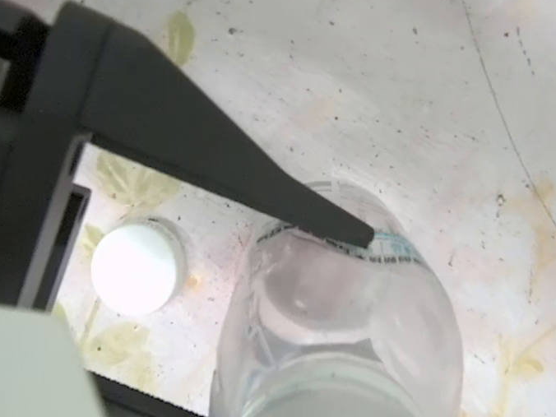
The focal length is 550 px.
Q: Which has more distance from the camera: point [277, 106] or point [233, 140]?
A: Point [277, 106]
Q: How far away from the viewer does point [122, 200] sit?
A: 26.5 cm
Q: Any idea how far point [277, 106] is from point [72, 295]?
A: 12.7 cm
